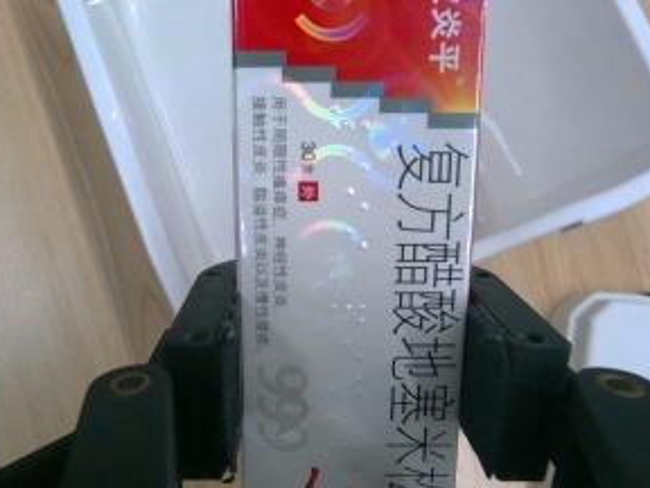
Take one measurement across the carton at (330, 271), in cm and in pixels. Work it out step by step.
Actual span ≈ 3.8 cm
Endpoints: (240, 271), (470, 271)
Span in the image = 470 - 240 = 230 px
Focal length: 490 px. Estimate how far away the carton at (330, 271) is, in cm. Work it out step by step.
Depth = focal length * actual span / span in the image = 490 * 3.8 / 230 = 8.1 cm
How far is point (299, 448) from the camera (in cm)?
8.5
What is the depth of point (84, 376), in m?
0.26
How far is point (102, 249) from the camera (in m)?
0.27
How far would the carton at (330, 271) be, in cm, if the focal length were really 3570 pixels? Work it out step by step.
Depth = focal length * actual span / span in the image = 3570 * 3.8 / 230 = 59.0 cm
